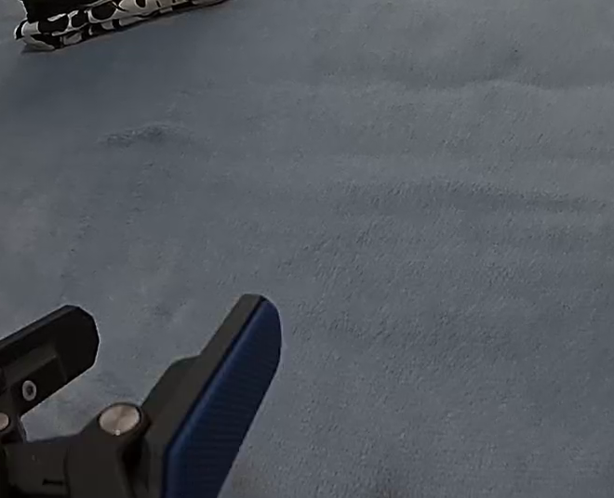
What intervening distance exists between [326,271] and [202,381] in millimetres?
190

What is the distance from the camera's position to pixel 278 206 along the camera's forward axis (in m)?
0.320

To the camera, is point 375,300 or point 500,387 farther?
point 375,300

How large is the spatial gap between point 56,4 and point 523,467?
0.574 m

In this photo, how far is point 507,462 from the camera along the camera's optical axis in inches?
7.92

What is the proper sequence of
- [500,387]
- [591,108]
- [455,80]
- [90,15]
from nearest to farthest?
1. [500,387]
2. [591,108]
3. [455,80]
4. [90,15]

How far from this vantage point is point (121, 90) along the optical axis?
0.442m

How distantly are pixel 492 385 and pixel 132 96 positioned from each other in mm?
346

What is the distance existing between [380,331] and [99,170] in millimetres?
245

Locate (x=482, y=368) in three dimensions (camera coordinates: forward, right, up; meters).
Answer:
(0.228, 0.071, -0.052)

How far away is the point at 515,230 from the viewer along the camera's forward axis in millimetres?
266

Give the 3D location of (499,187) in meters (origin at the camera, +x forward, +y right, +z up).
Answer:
(0.284, 0.100, 0.032)

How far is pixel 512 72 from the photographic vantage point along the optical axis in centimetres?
32.9

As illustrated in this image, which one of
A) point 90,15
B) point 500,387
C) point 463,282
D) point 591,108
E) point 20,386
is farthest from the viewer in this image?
point 90,15

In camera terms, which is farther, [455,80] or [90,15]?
[90,15]

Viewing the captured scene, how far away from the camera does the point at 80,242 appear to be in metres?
0.354

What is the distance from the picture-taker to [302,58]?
0.393 metres

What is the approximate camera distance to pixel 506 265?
25.6 cm

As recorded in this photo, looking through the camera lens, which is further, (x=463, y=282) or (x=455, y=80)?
(x=455, y=80)

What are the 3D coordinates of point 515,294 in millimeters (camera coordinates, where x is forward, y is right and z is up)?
(245, 93, -22)

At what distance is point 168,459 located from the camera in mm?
80
